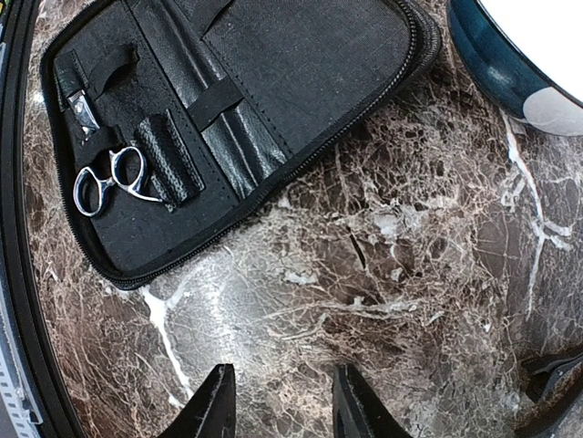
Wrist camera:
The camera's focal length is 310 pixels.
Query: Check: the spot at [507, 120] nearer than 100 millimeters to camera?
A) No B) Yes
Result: A
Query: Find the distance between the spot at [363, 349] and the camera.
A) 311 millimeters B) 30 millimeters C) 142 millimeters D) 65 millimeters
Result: C
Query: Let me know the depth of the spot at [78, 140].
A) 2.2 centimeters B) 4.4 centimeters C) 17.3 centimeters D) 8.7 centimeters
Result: C
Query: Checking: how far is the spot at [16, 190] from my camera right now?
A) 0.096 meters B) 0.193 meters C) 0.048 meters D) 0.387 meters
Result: B
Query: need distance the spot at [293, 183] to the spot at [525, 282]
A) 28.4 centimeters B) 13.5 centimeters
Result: B
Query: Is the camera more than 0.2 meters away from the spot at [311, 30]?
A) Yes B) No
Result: B
